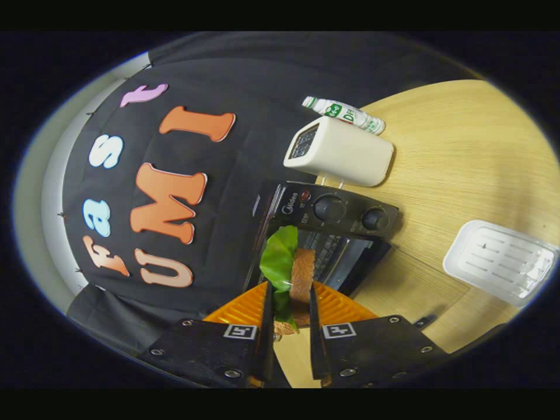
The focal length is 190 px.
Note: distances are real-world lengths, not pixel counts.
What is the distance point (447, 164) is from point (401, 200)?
0.104 meters

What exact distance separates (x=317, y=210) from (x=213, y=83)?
67.4 centimetres

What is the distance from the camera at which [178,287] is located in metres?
0.696

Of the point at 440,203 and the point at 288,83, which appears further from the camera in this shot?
the point at 288,83

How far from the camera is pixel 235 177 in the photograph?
0.605 meters

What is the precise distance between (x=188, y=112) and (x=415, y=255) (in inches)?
29.60

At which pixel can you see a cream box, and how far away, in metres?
[340,153], 0.285 metres

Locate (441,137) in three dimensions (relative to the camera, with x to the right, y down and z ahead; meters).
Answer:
(0.242, -0.131, 0.189)

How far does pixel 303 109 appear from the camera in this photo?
57.4cm

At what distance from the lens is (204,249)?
66.2cm

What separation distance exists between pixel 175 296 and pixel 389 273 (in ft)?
2.897

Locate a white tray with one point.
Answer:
(501, 262)

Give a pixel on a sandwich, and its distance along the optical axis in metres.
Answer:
[294,280], 0.125 metres

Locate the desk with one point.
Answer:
(466,157)

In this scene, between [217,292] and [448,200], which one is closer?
[448,200]

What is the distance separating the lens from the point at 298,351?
38.4 centimetres

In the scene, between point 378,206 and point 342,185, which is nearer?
point 378,206

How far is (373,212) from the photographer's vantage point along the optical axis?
0.229 meters

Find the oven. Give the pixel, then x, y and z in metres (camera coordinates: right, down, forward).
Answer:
(329, 233), at (0.063, 0.035, 0.238)

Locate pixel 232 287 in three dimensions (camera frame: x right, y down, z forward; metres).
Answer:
(-0.209, 0.381, 0.741)

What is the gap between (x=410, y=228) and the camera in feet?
0.745

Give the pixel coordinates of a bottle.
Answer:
(345, 114)

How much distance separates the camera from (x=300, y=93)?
55.4 cm
